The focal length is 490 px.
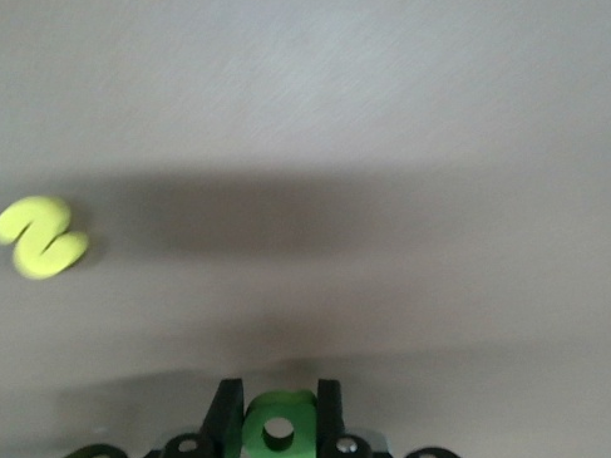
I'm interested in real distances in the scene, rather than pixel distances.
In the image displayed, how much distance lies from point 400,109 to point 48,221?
0.386 ft

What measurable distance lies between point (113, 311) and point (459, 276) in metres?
0.120

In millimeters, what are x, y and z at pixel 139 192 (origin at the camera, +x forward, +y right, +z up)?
(160, -54, 12)

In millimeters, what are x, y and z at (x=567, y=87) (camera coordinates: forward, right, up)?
(159, 87, 47)

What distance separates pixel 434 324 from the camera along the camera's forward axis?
0.171 m

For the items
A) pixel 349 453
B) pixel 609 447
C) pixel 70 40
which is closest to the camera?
pixel 349 453

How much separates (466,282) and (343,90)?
0.257 ft

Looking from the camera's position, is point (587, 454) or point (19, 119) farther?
point (587, 454)

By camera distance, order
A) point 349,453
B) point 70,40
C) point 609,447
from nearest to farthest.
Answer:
1. point 349,453
2. point 70,40
3. point 609,447

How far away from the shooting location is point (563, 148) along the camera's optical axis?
0.534 ft

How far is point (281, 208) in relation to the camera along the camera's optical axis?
0.534ft

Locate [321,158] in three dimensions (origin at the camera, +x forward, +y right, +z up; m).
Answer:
(0.161, 0.005, 0.023)

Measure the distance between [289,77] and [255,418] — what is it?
10.9 centimetres

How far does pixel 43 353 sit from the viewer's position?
0.551 ft

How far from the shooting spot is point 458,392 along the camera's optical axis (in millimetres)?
176

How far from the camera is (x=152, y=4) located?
0.151 m

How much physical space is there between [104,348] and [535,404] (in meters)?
0.157

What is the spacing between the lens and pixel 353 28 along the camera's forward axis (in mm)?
154

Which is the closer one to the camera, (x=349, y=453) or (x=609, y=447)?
(x=349, y=453)

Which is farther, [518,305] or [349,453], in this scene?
[518,305]

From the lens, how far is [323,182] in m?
0.162

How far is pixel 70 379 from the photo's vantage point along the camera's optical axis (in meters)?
0.170
